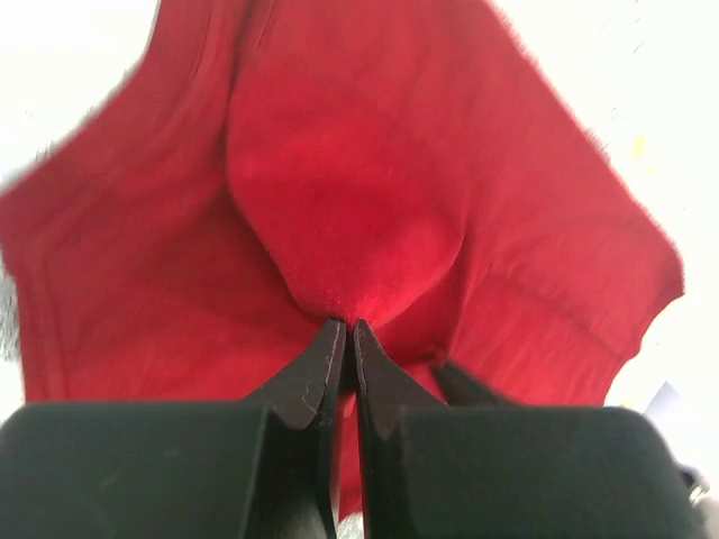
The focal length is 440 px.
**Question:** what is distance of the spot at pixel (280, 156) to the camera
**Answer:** about 8.2 in

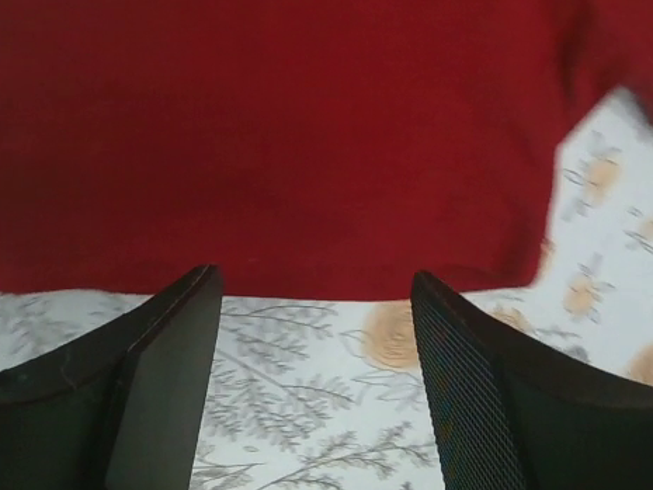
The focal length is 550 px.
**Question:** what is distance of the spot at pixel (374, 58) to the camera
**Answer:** about 6.7 in

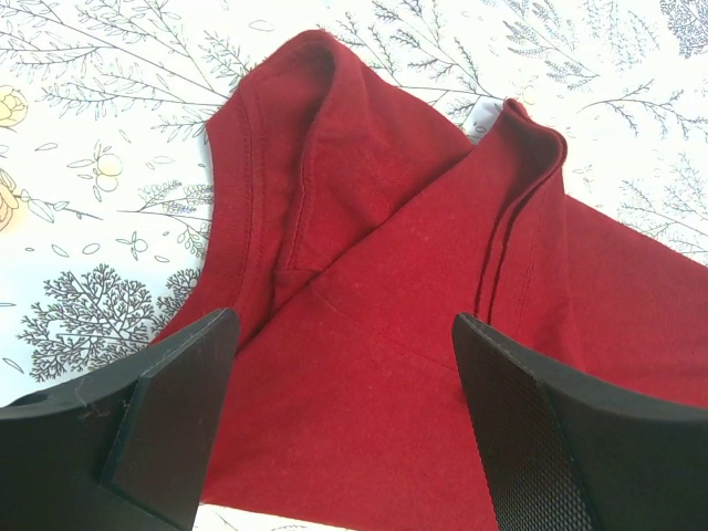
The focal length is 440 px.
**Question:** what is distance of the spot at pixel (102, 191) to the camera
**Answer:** about 7.3 in

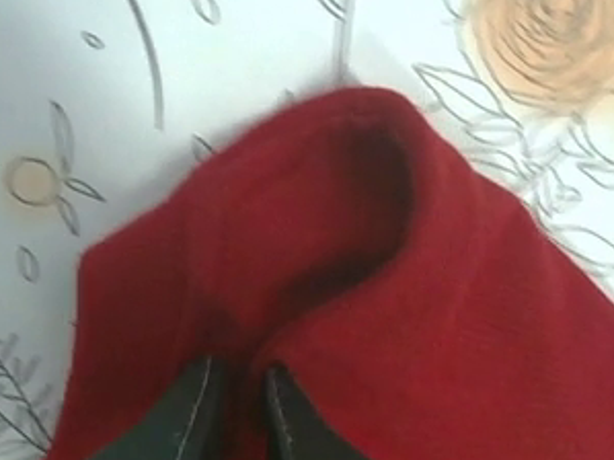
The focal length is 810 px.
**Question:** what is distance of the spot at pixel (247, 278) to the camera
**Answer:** about 5.7 in

